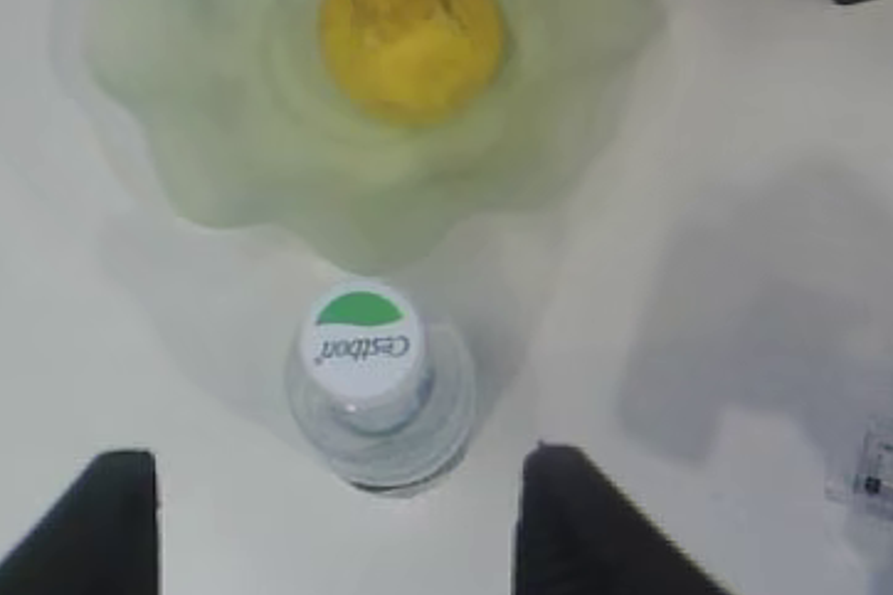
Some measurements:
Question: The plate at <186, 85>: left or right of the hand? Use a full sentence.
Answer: Relative to the end effector, the plate at <186, 85> falls on the left.

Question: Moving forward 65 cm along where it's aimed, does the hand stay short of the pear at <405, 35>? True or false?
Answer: False.

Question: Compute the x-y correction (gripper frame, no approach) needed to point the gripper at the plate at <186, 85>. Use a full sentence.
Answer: To line the gripper up with the plate at <186, 85> in its own frame, it should move 5.6 cm left and 5.4 cm down.

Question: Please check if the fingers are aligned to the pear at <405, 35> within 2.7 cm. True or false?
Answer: False.

